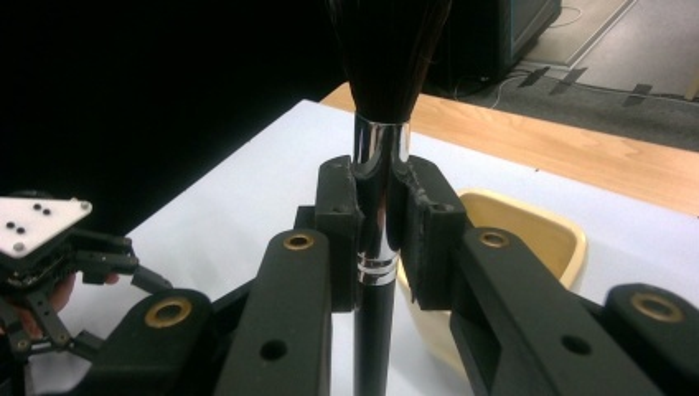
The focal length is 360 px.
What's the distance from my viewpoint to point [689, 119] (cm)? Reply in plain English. The z-distance from the camera to point [689, 119] is 119.7 centimetres.
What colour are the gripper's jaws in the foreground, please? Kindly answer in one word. Black
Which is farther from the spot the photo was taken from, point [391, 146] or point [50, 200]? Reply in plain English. Of point [391, 146] and point [50, 200], the one sitting further away is point [50, 200].
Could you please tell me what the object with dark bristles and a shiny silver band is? It is a brush, which looks like a makeup brush.
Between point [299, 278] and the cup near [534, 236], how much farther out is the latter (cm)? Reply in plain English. The depth gap between point [299, 278] and the farther cup near [534, 236] is 15.3 centimetres.
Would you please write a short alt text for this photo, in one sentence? A black robotic gripper holds a brush upright above a white-topped table, with a pale yellow container behind it.
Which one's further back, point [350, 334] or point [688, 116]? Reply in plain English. Given point [350, 334] and point [688, 116], the farther one from the lens is point [688, 116].
